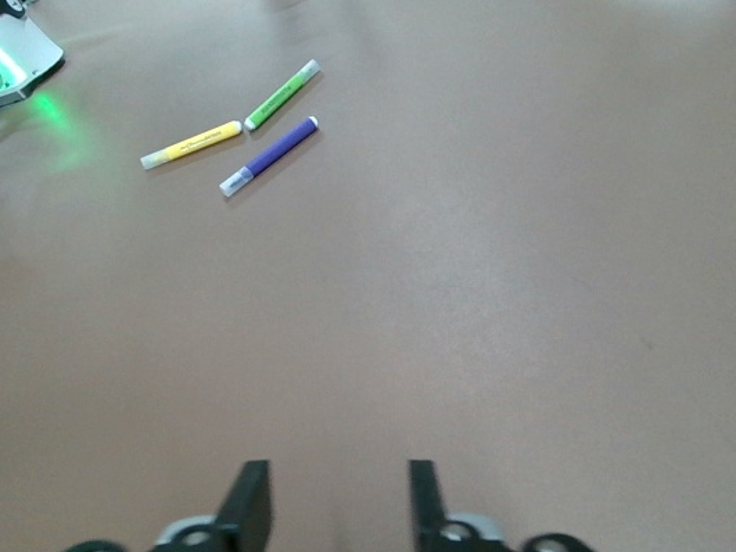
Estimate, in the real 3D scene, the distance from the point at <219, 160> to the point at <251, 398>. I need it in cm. 33.8
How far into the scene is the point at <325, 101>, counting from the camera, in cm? 64.4
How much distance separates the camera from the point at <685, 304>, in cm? 33.9
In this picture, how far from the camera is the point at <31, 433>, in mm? 437
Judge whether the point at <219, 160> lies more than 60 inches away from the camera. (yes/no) No.
